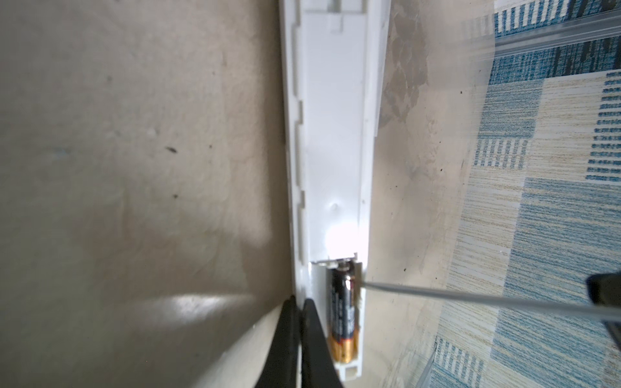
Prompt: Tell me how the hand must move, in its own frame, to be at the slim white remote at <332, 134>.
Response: 0.5 in to the right, 2.7 in up and 0.7 in forward

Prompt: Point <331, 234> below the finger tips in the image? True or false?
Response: false

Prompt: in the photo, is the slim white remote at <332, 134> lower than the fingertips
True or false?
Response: false

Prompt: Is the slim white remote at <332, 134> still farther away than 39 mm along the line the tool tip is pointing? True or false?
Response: false

